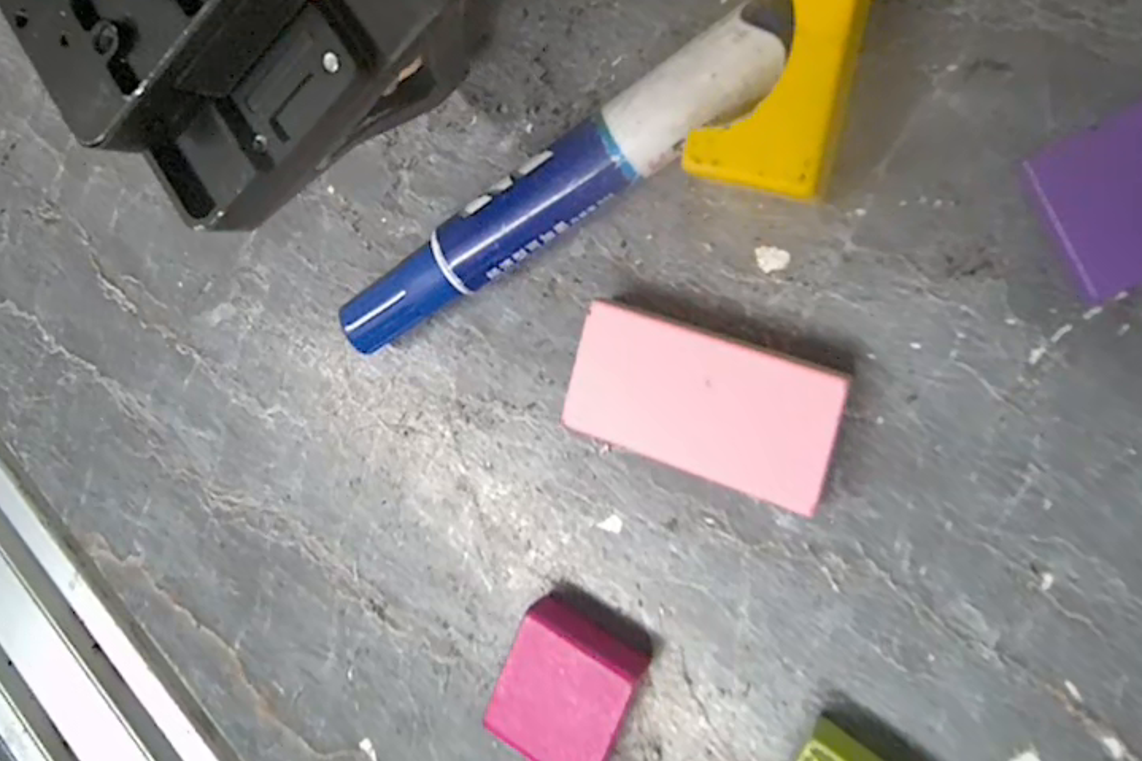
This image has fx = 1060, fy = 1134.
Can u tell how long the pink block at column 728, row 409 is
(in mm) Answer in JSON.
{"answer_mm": 59}
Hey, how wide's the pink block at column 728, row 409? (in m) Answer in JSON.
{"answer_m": 0.029}
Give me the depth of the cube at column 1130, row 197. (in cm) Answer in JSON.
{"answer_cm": 20.6}
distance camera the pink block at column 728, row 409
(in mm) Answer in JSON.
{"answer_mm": 236}
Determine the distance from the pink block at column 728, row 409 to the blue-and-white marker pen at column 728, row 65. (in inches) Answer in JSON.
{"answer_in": 2.8}
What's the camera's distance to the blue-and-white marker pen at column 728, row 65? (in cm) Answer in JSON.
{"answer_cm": 23.7}
